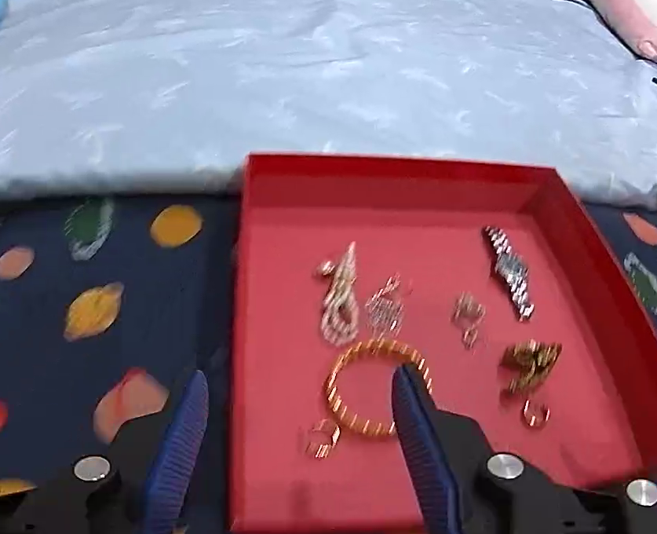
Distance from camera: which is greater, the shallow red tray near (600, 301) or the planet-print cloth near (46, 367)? shallow red tray
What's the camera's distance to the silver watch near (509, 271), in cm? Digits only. 32.0
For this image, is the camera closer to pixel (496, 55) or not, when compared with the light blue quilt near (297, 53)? no
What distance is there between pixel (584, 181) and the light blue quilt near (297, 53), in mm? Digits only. 310
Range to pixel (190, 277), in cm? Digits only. 30.1
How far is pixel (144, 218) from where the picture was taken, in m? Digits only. 0.333
